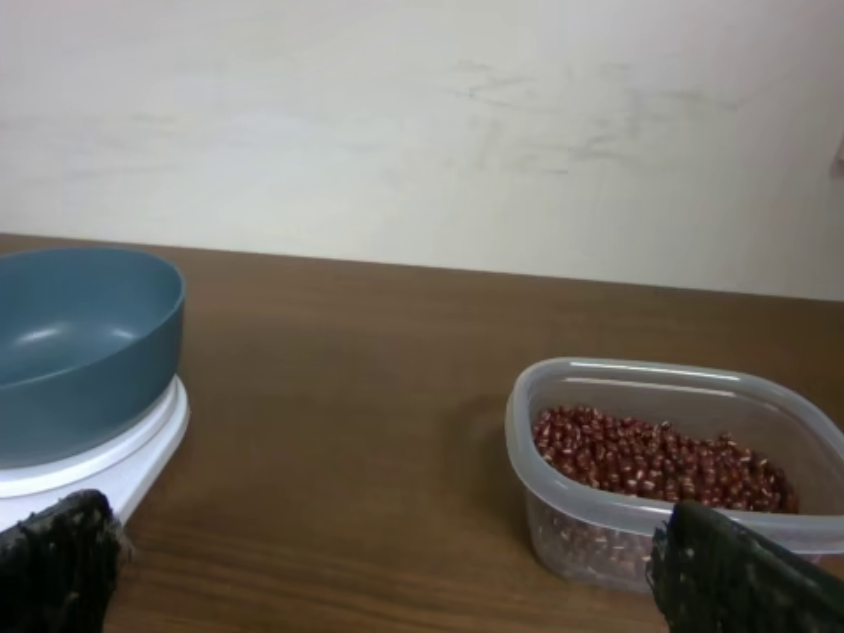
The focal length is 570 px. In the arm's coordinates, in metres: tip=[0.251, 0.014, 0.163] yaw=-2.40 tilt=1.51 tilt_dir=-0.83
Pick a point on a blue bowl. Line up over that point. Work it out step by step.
Blue bowl: pixel (9, 359)
Spot straight below the gripper: below the picture
Offset right in the picture ≈ -0.252 m
Offset up in the picture ≈ 0.243 m
Picture right, in the arm's axes = (cos(yaw), sin(yaw)) = (cos(-2.40), sin(-2.40)) = (-0.737, -0.675)
Picture up, in the arm's axes = (-sin(yaw), cos(yaw)) = (0.675, -0.737)
Move = offset right * picture right + offset up * picture up = -0.252 * (-0.737, -0.675) + 0.243 * (0.675, -0.737) = (0.350, -0.009) m
Goal = tip + move = (0.251, 0.014) + (0.350, -0.009) = (0.601, 0.005) m
Distance to move = sqrt(0.350^2 + (-0.009)^2) = 0.350 m
Already lined up (within 0.02 m)? 0.350 >= 0.02, so no
